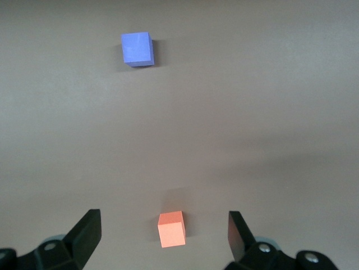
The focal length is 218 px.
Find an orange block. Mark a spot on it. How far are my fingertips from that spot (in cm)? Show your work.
Where the fingertips would meet: pixel (166, 215), depth: about 16.4 cm
Orange block: pixel (171, 228), depth: about 54.3 cm
Ahead = object depth - fingertip depth = 54.3 - 16.4 = 37.9 cm
Right of the fingertips: about -1.2 cm
Down from the fingertips: about 17.3 cm
Total distance = sqrt(ahead^2 + right^2 + down^2) = sqrt(37.9^2 + (-1.2)^2 + 17.3^2) = 41.7 cm
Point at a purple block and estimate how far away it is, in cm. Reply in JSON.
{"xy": [137, 49], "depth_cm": 47.1}
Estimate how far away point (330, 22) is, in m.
0.515
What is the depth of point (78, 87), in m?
0.540
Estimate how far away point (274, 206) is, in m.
0.592
